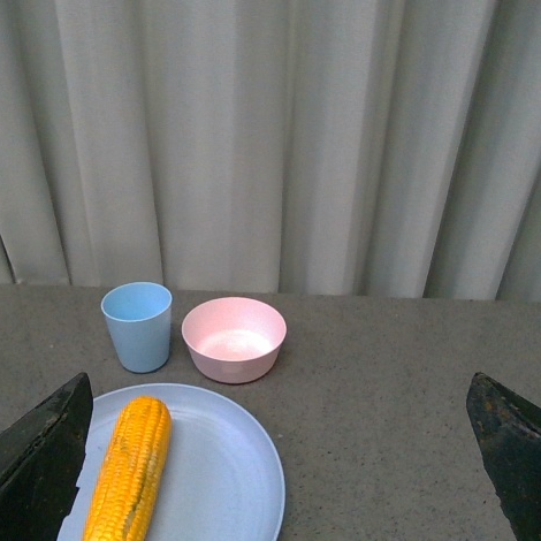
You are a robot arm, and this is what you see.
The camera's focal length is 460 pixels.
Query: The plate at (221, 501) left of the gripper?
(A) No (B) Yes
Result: B
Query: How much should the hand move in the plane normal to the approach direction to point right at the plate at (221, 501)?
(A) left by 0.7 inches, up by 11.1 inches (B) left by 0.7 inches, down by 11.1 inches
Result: B
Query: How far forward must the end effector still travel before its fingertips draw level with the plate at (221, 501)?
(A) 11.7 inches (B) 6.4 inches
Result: B
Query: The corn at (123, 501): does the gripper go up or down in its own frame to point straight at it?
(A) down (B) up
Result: A
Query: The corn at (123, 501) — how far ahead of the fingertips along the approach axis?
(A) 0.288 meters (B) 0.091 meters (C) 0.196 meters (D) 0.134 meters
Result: D
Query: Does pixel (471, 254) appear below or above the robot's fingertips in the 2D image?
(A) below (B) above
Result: B
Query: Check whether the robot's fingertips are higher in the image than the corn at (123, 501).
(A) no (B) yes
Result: B
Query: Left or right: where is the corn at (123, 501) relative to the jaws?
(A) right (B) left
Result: B
